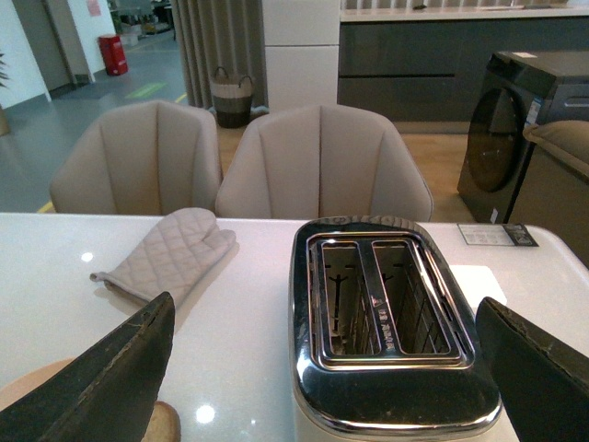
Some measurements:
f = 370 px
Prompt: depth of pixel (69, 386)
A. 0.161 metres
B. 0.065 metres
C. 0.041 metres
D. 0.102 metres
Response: B

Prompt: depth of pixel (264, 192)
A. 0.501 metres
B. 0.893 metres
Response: B

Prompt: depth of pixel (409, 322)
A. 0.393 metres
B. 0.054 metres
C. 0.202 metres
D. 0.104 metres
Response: A

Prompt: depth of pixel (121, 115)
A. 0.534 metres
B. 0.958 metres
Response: B

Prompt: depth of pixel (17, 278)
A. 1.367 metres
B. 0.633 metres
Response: B

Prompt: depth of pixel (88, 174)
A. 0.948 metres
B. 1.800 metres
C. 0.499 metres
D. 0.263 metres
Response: A

